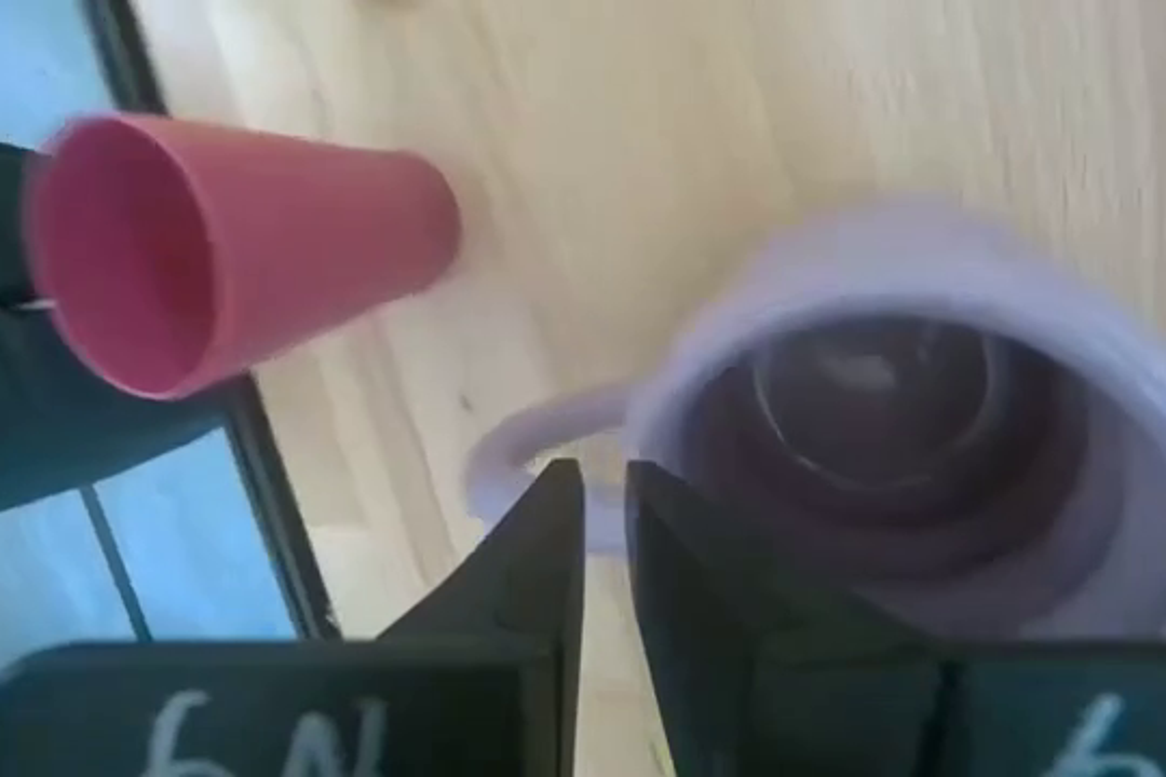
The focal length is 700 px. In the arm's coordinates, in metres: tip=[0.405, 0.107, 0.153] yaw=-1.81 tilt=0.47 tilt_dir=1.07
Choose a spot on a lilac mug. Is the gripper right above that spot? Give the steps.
Lilac mug: at (882, 421)
Going straight down, the gripper lands at: (755, 349)
Error right in the picture ≈ 0.040 m
Error up in the picture ≈ -0.013 m
Picture right, in the arm's axes = (cos(yaw), sin(yaw)) = (cos(-1.81), sin(-1.81)) = (-0.237, -0.972)
Picture up, in the arm's axes = (-sin(yaw), cos(yaw)) = (0.972, -0.237)
Move = error right × picture right + error up × picture up = 0.040 × (-0.237, -0.972) + (-0.013) × (0.972, -0.237) = (-0.022, -0.036) m
New position = tip + move = (0.405, 0.107) + (-0.022, -0.036) = (0.383, 0.071) m
Distance to move = √((-0.022)² + (-0.036)²) = 0.042 m
Lined up (within 0.02 m)? 0.042 ≥ 0.02, so no
